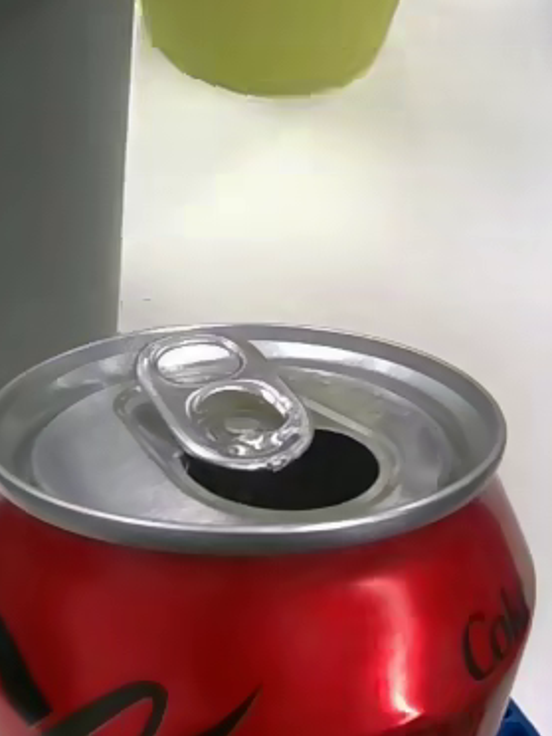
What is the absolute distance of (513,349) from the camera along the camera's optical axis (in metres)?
0.395

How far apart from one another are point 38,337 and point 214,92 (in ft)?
0.947

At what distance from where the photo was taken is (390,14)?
0.489 metres

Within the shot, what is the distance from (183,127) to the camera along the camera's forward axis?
45.6 centimetres

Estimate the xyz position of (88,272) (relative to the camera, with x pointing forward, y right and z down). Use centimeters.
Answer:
(23.8, -5.7, -2.9)

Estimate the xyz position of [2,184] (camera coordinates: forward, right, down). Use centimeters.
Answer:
(18.0, -6.3, -4.2)

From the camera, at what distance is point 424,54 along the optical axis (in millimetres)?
520

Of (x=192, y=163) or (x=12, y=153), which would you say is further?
(x=192, y=163)

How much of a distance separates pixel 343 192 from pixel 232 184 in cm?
6.2

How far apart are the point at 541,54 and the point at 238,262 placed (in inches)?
10.92

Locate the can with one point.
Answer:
[238,626]

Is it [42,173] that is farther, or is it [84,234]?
[84,234]

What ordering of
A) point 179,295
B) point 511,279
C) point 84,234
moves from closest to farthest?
1. point 84,234
2. point 179,295
3. point 511,279

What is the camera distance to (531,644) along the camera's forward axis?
12.26 inches

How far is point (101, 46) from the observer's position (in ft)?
0.604

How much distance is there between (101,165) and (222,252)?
19.8 centimetres

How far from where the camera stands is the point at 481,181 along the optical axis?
1.509ft

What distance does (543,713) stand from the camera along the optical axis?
29.6 centimetres
